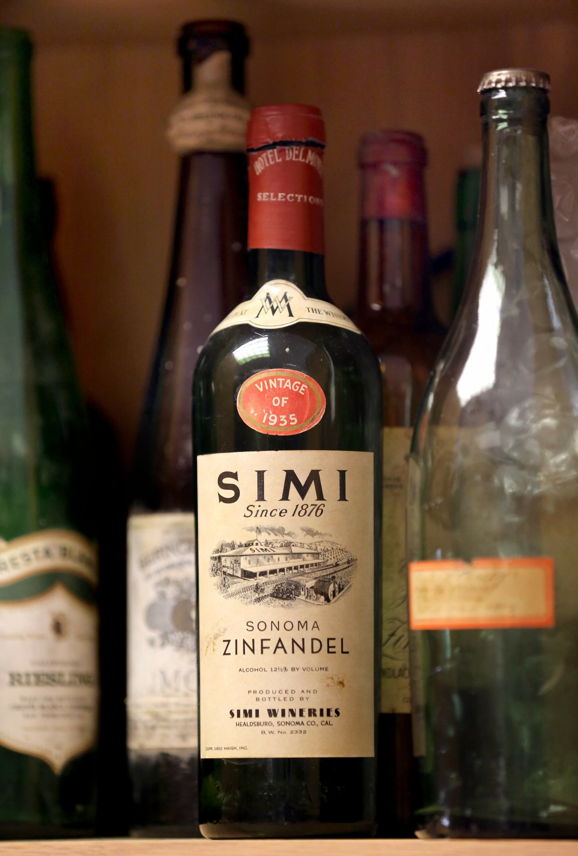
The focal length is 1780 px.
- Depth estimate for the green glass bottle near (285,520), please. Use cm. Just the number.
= 70.6
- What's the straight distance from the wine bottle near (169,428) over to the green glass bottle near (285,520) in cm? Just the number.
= 18.5
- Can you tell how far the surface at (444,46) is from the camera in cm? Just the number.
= 93.9
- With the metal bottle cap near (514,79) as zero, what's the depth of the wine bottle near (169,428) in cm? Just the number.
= 16.7
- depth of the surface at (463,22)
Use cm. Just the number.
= 92.1
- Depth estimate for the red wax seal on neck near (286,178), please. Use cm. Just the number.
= 74.7
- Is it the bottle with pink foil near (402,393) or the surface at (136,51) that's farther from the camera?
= surface at (136,51)
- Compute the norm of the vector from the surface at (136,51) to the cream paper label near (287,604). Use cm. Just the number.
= 38.7
